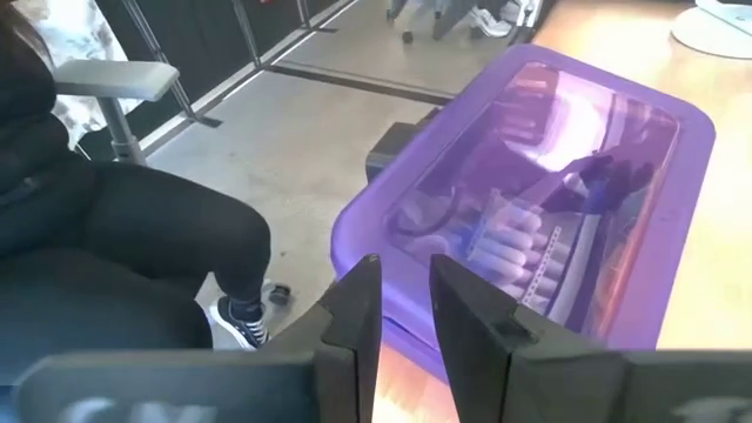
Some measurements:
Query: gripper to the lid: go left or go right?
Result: Right
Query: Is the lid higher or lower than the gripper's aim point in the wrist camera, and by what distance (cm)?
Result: Up: 2.2 centimetres
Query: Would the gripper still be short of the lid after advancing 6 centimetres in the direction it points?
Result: Yes
